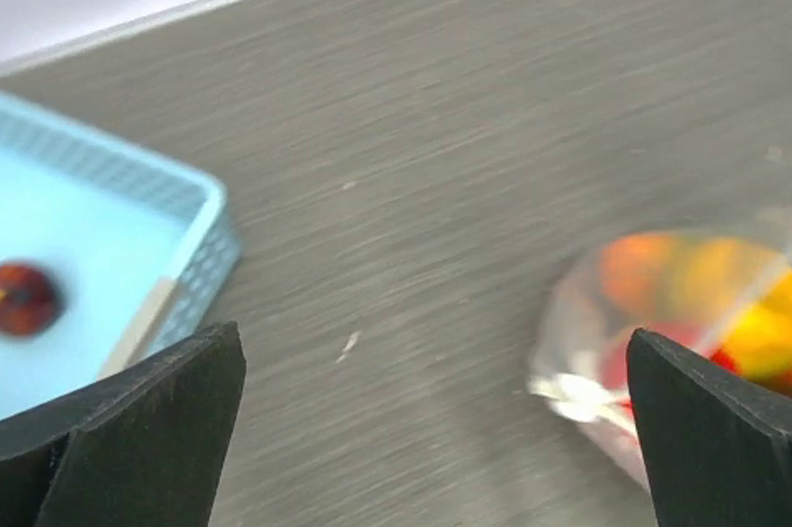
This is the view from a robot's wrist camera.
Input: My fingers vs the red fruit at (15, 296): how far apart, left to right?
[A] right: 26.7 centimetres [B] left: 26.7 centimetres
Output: B
